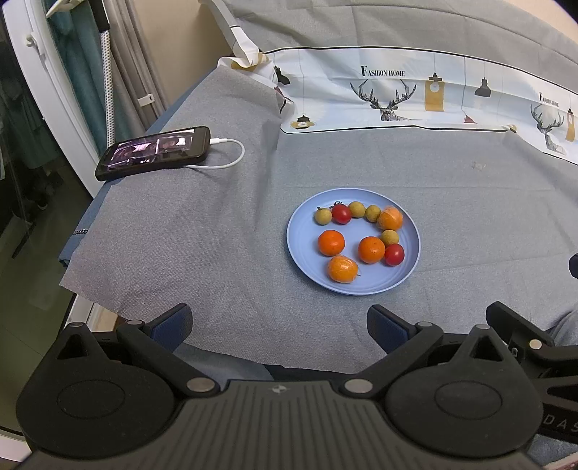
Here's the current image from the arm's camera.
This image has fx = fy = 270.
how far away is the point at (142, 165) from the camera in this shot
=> 29.5cm
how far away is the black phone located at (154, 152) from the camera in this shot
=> 31.0cm
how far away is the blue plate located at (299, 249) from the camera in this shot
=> 38.8cm
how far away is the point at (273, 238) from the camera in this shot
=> 40.1cm
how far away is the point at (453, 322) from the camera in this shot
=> 30.1cm
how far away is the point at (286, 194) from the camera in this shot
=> 47.3cm
